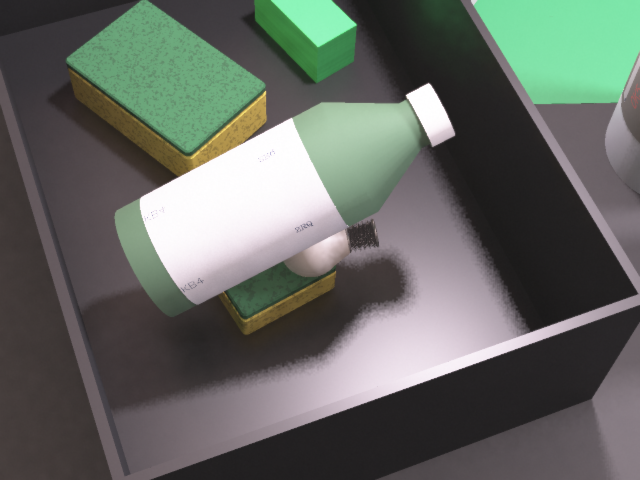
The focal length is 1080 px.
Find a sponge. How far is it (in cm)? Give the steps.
Position in the image: (167, 89)
Opposite edges: (129, 137), (203, 40)
Span in the image = √((203 − 129)² + (137 − 40)²) = 122 px
Actual span ≈ 7.7 cm
Distance from the camera = focal length × actual span ÷ span in the image = 1080 × 7.7 ÷ 122 = 68.2 cm
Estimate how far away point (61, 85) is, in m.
0.71
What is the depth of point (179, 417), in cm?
59.4
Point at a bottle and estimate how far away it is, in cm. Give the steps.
Position in the image: (274, 196)
Opposite edges: (133, 269), (443, 108)
Span in the image = √((443 − 133)² + (269 − 108)²) = 349 px
Actual span ≈ 17.5 cm
Distance from the camera = focal length × actual span ÷ span in the image = 1080 × 17.5 ÷ 349 = 54.2 cm
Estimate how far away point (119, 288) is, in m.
0.63
